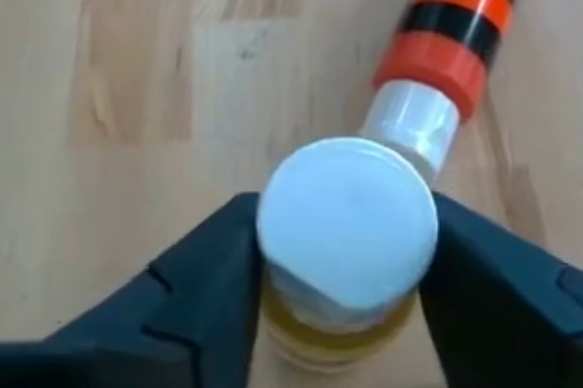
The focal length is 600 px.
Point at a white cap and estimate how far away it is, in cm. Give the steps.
Location: (346, 223)
Opposite edges: (278, 291), (411, 165)
Size in the image = √((411 - 278)² + (291 - 165)²) = 183 px
Physical size ≈ 2.9 cm
Distance from the camera = focal length · physical size / size in the image = 600 · 2.9 / 183 = 9.5 cm
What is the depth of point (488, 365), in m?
0.079
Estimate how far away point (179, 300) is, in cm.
6.7
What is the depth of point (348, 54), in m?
0.216
